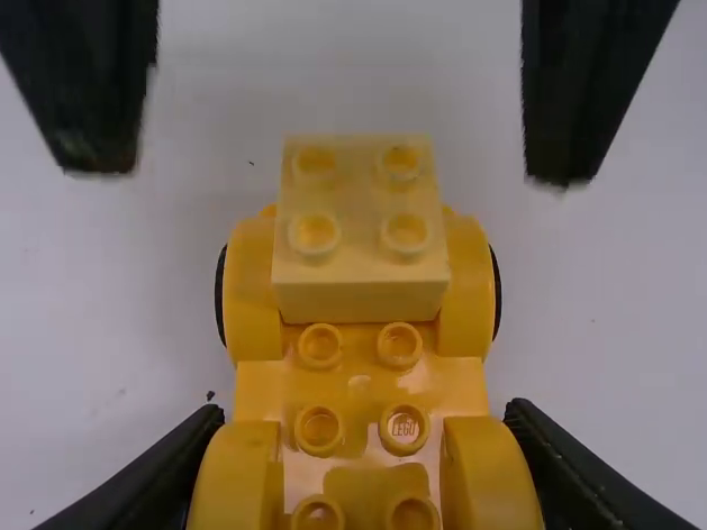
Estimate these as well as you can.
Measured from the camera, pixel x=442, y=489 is eight centimetres away.
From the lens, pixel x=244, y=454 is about seven centimetres away.
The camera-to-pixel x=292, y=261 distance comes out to eight centimetres.
